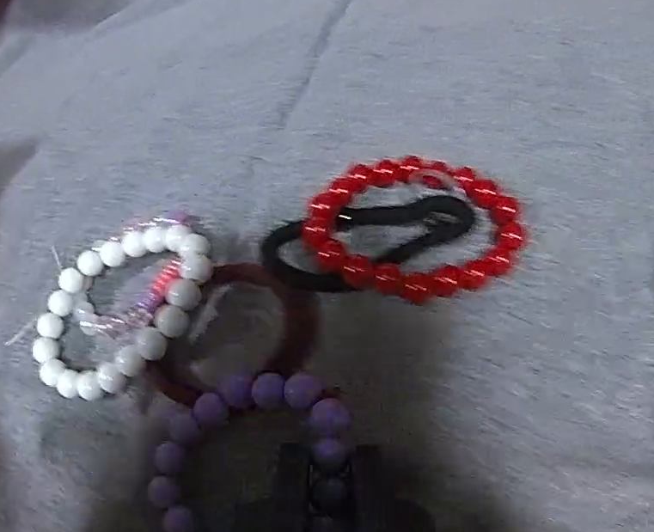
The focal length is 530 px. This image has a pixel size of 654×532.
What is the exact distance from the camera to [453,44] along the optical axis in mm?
249

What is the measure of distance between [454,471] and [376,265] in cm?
6.4

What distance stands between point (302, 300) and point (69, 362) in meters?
0.086

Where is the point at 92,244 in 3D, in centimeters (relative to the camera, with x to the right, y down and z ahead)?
(-9.6, -1.0, 20.3)

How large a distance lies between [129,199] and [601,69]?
0.228 meters

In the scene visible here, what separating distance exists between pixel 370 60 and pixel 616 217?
141mm

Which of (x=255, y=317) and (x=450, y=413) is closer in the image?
(x=450, y=413)

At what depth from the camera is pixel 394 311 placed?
15.7 cm

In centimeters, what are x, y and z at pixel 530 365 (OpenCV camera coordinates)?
(5.8, 2.7, 14.0)

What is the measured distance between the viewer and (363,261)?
0.156 meters

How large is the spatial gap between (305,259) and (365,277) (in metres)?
0.023

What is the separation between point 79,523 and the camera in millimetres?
132

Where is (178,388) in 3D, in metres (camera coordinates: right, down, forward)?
(-0.045, 0.036, 0.152)

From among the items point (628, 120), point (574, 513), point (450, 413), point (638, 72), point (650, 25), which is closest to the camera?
point (574, 513)

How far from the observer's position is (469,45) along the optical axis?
245 millimetres

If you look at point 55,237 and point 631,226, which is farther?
point 55,237

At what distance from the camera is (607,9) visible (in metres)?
0.264

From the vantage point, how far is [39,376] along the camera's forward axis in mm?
168

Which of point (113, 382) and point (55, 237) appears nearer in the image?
point (113, 382)

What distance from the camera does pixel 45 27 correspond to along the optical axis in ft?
1.370

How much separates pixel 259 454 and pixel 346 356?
0.037 metres

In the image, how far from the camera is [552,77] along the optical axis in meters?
0.221

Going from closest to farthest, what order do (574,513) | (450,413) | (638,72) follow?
(574,513) < (450,413) < (638,72)
